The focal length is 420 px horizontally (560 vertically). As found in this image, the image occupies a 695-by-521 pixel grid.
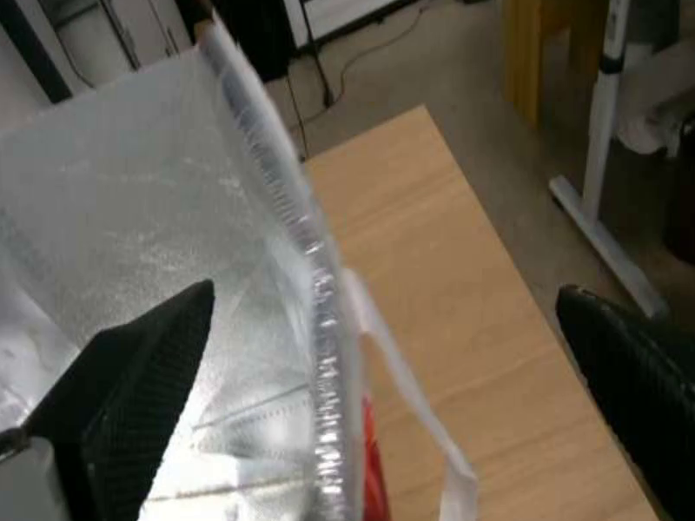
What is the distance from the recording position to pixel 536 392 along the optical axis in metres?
0.35

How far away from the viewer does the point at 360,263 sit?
49.0cm

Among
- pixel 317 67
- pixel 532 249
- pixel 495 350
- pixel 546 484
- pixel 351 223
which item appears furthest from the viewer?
pixel 317 67

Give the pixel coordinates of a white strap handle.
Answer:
[451,484]

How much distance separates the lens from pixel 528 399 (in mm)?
347

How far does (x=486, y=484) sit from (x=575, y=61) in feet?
6.10

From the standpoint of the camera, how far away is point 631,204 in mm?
1354

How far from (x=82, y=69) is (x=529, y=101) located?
161.5 cm

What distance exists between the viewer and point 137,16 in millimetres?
1794

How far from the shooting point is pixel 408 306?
17.21 inches

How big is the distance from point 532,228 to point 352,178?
3.387 ft

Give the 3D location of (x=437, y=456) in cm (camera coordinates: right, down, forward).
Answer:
(7.4, 12.1, 34.3)

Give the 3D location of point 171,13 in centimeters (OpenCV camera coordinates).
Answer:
(-92.7, -97.6, 224.0)

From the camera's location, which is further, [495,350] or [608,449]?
[495,350]

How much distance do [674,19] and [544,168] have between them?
516 millimetres

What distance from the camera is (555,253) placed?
4.376 feet

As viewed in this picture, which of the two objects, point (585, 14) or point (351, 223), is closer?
point (351, 223)

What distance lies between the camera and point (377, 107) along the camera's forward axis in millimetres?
2103
